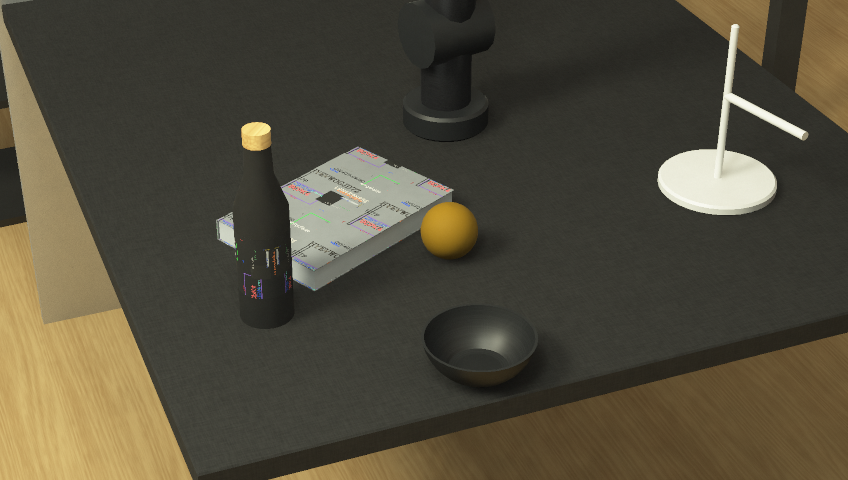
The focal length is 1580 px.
How far does the camera sit from the ball at <449, 230> in m?
The z-distance from the camera to the ball at <449, 230> is 1.80 metres.

I'm wondering how far the book at <349, 213> is from point <460, 479>. (Unit: m)
As the crow flies, point <460, 479> to the book at <349, 213> is 0.69 metres.

I'd like the distance from the camera to the book at <349, 213>. (Unit: m)
The book at <349, 213> appears at a camera distance of 1.87 metres.

What depth does the camera see the bottle at <262, 236> at in m?
From the lens, the bottle at <262, 236> is about 1.66 metres away.

Compute the depth of point <501, 8> in camera coordinates. (Unit: m)
From the lens, point <501, 8> is about 2.44 metres away.

Find the depth of point <540, 416>. (Unit: m)
The scene depth at point <540, 416> is 2.55 metres.

Depth-wise, which is further back, point <616, 245> or point <460, 479>?
Between point <460, 479> and point <616, 245>, the one that lies farther from the camera is point <460, 479>.

